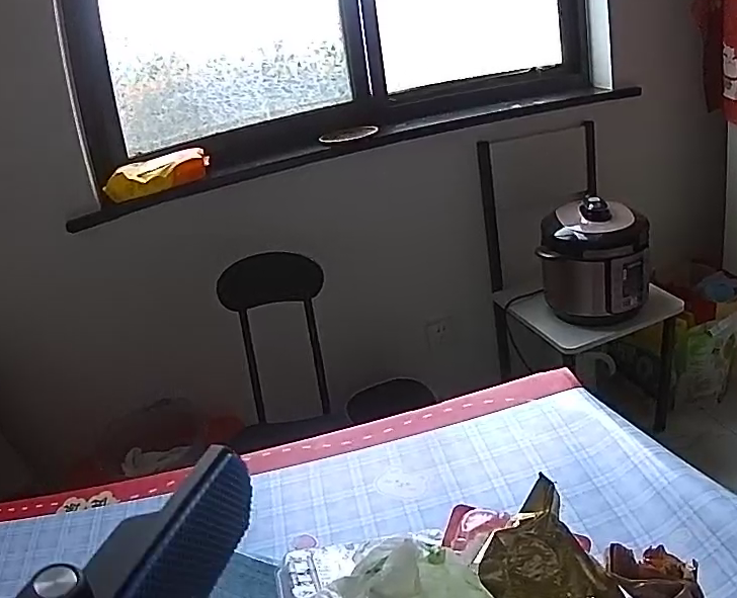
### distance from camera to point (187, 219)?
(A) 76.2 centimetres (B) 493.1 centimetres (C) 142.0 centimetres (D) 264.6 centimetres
C

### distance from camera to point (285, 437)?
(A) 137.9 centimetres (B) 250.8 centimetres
A

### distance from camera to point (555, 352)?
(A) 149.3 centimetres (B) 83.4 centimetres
A

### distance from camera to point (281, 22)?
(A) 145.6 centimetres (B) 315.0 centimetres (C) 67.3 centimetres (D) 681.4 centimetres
A

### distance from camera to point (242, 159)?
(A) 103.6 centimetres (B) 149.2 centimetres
B

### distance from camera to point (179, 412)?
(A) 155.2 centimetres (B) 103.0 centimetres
A

